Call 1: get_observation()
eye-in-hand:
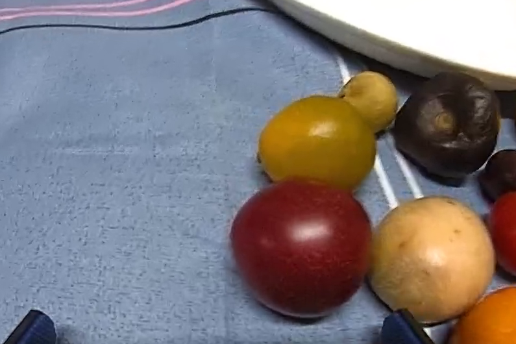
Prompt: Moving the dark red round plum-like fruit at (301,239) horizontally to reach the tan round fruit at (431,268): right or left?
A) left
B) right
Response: B

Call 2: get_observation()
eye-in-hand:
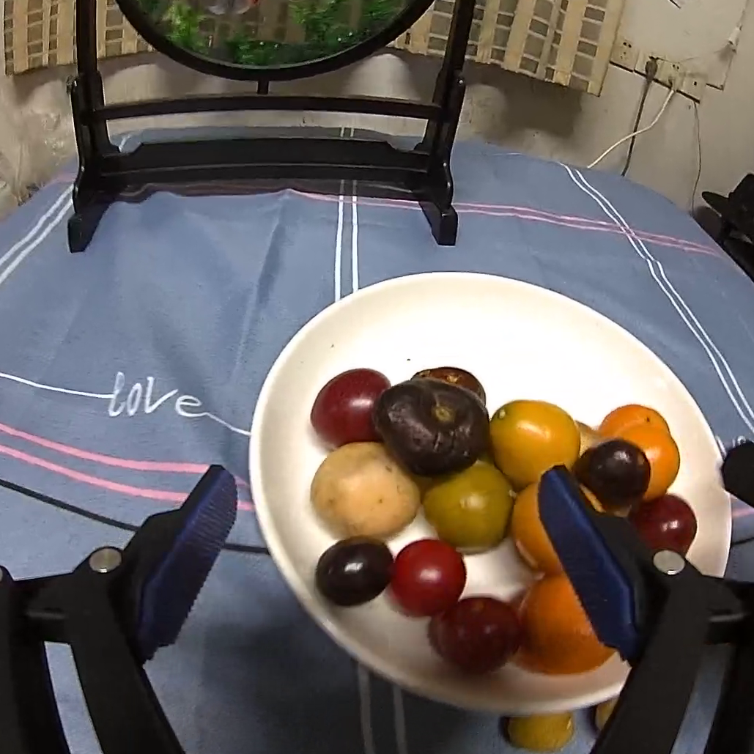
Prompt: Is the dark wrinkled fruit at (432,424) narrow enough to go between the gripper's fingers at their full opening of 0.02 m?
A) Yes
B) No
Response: B

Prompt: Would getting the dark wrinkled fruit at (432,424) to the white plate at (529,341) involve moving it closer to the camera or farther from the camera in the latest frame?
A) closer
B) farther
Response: B

